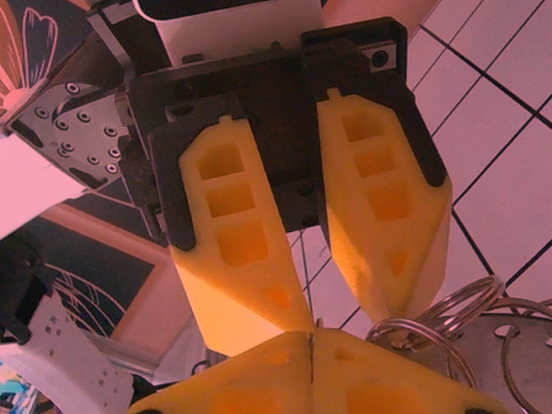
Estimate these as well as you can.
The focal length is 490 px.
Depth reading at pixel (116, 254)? It's about 87.4 centimetres away.
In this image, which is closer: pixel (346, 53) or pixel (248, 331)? That would be pixel (248, 331).
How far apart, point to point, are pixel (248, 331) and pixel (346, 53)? About 8.5 centimetres, straight-line.
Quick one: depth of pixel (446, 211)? Close to 11.4 centimetres.
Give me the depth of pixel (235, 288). About 10.6 centimetres.
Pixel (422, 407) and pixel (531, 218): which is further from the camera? It's pixel (531, 218).
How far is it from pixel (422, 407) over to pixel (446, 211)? Somewhere around 5.8 centimetres.
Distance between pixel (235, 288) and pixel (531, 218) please They're about 28.3 centimetres apart.
